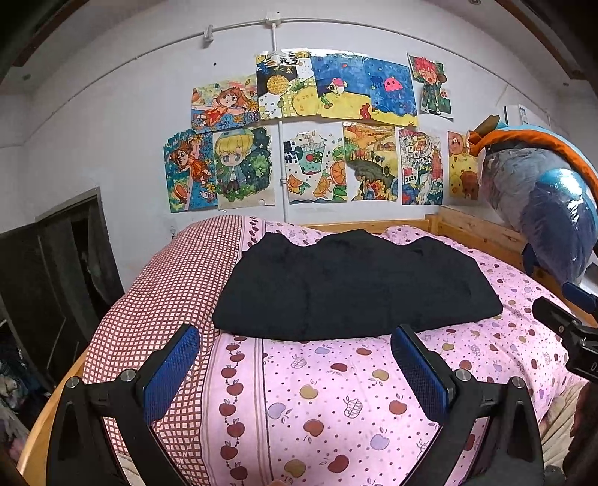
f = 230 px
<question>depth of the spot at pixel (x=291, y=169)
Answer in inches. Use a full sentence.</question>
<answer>The depth of the spot at pixel (x=291, y=169) is 37.1 inches.</answer>
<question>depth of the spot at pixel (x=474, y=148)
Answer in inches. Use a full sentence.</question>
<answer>The depth of the spot at pixel (x=474, y=148) is 25.1 inches.</answer>
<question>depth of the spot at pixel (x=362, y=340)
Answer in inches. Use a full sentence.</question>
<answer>The depth of the spot at pixel (x=362, y=340) is 11.5 inches.</answer>
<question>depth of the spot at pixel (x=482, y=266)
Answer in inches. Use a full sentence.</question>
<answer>The depth of the spot at pixel (x=482, y=266) is 18.6 inches.</answer>
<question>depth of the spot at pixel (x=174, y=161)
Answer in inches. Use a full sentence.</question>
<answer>The depth of the spot at pixel (x=174, y=161) is 34.9 inches.</answer>
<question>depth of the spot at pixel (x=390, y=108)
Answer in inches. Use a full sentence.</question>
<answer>The depth of the spot at pixel (x=390, y=108) is 34.6 inches.</answer>
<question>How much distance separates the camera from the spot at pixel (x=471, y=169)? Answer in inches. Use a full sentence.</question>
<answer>Looking through the camera, the spot at pixel (x=471, y=169) is about 38.3 inches away.</answer>
